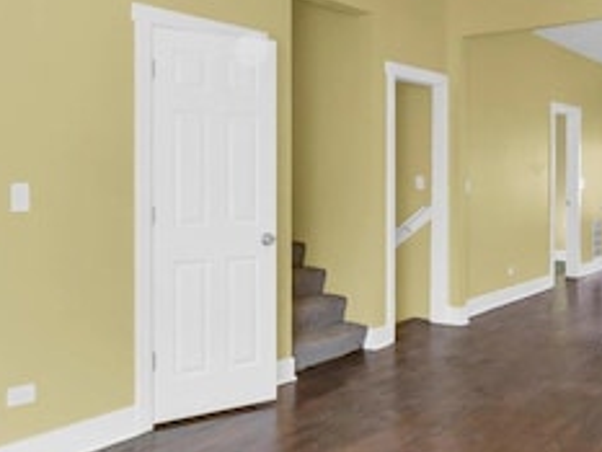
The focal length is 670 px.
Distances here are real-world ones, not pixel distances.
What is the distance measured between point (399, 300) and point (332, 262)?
1025mm

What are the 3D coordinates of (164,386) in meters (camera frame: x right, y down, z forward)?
(-0.72, 0.81, 3.72)

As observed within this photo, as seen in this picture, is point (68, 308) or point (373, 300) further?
point (373, 300)

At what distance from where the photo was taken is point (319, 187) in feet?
17.9

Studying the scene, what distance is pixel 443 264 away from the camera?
19.5 feet

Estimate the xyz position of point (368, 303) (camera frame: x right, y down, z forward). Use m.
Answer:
(0.53, 0.56, 5.36)

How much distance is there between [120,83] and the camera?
3.37 meters

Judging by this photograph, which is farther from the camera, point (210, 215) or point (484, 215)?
point (484, 215)

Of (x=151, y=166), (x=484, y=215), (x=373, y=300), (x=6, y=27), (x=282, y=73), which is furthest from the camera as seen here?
(x=484, y=215)

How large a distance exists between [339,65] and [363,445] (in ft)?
9.42

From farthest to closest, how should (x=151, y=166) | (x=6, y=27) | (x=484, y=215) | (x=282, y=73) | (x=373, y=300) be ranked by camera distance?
(x=484, y=215) → (x=373, y=300) → (x=282, y=73) → (x=151, y=166) → (x=6, y=27)

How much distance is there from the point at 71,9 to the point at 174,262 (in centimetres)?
142

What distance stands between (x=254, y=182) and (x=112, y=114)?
99 centimetres

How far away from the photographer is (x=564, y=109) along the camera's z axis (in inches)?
315

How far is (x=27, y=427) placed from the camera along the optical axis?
10.4ft

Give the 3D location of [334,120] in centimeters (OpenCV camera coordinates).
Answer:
(27, -87, 529)

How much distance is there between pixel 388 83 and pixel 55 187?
9.32ft

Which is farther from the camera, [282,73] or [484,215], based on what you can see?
[484,215]

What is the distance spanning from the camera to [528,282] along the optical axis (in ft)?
24.5

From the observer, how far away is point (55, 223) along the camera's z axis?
3.19 meters

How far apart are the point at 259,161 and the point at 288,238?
61 cm

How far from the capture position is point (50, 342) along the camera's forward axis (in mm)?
3221

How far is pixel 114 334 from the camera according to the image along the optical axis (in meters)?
3.49
